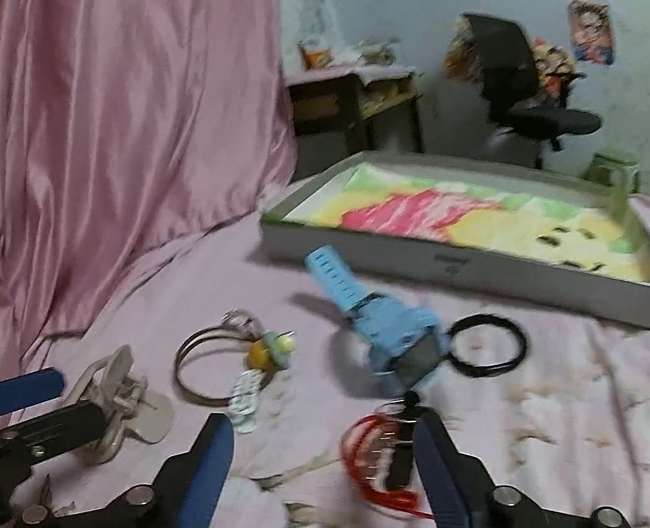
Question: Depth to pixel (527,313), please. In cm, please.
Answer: 23.1 cm

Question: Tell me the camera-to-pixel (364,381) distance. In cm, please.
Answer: 19.4 cm

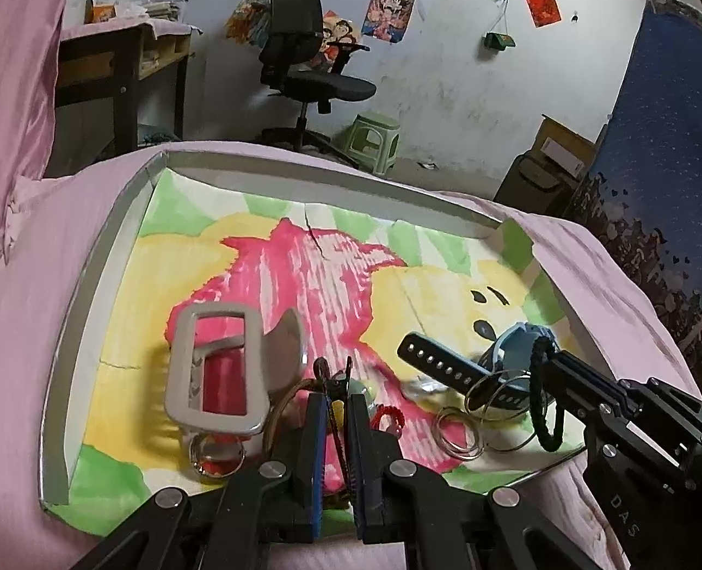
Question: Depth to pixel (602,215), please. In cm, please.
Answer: 102.9 cm

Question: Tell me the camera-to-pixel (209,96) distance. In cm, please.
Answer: 150.4 cm

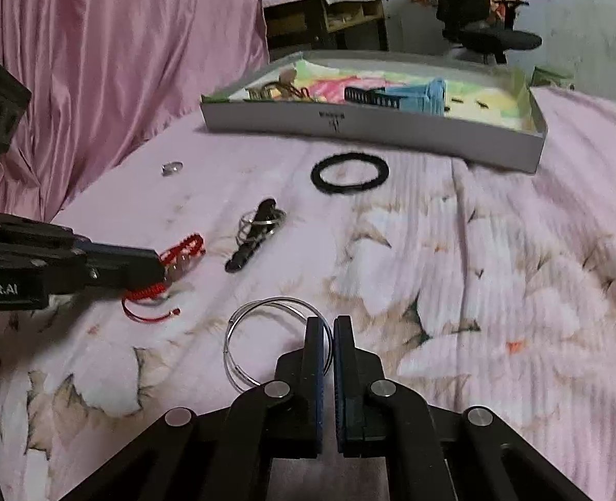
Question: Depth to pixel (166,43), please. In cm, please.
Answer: 61.8 cm

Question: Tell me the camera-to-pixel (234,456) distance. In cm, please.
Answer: 5.5 cm

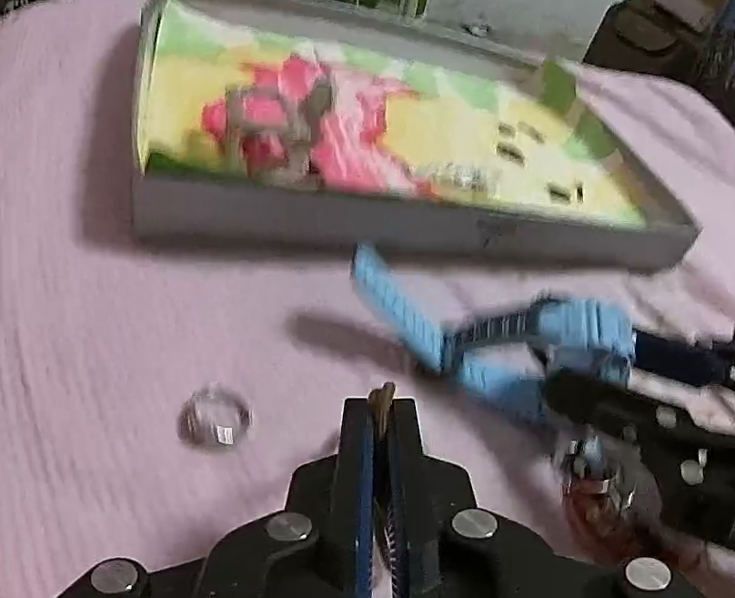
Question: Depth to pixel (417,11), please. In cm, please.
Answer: 190.3 cm

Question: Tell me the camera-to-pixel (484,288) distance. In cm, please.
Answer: 26.3 cm

